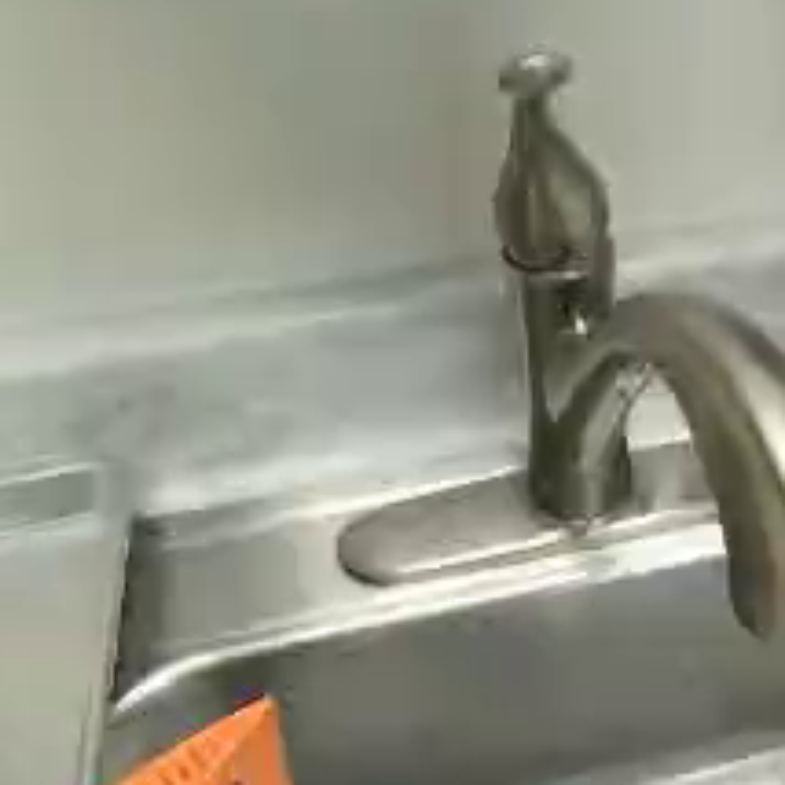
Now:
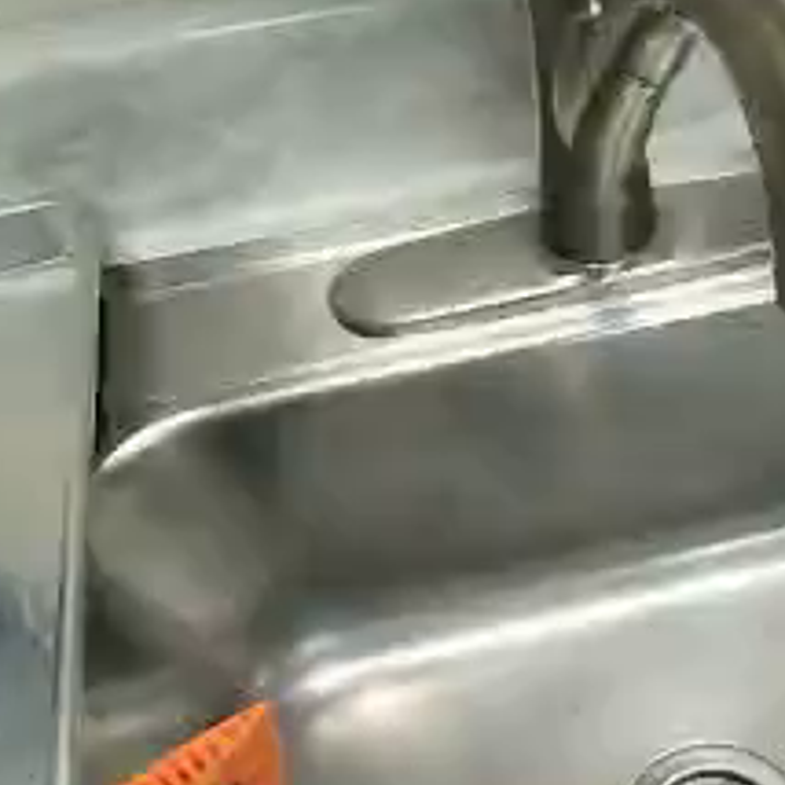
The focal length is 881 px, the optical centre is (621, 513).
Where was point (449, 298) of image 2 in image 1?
[446, 551]
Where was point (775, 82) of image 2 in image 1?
[721, 430]
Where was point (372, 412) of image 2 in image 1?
[373, 654]
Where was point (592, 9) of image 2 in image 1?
[577, 327]
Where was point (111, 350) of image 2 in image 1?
[134, 598]
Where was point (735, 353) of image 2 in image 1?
[707, 596]
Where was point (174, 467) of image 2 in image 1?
[179, 709]
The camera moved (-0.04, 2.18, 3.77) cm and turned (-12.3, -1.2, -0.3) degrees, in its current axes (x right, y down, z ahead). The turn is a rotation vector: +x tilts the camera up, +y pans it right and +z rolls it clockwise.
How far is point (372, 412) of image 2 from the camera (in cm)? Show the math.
Match in image 1: (373, 654)
Lens distortion: small
Corrected for the turn = (373, 654) rotated by (12.3, 1.2, 0.3) degrees = (395, 462)
Shift in y = 462 − 412 = 50 px
Pixels from centre = 462 − 513 = -51 px
Depth = (focal length × move down − pixels from centre × move ahead) ÷ shift = (881 × 2.18 − (-51) × 3.77) ÷ 50 = (1920.58 − (-192.27)) ÷ 50 = 2112.85 ÷ 50 = 42.3 cm
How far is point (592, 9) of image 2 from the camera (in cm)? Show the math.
Match in image 1: (577, 327)
Lens distortion: small
Corrected for the turn = (577, 327) rotated by (12.3, 1.2, 0.3) degrees = (595, 117)
Shift in y = 117 − 9 = 108 px
Pixels from centre = 117 − 513 = -396 px
Depth = (focal length × move down − pixels from centre × move ahead) ÷ shift = (881 × 2.18 − (-396) × 3.77) ÷ 108 = (1920.58 − (-1492.92)) ÷ 108 = 3413.5 ÷ 108 = 31.6 cm
